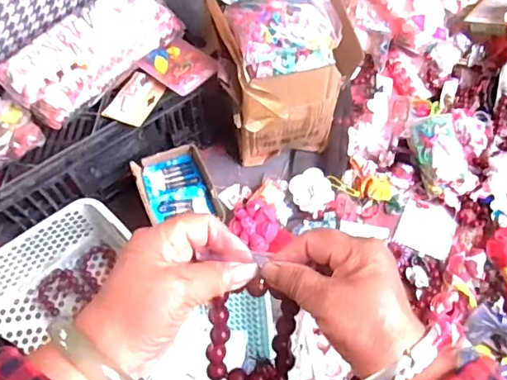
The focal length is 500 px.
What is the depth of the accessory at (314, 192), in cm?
85.3
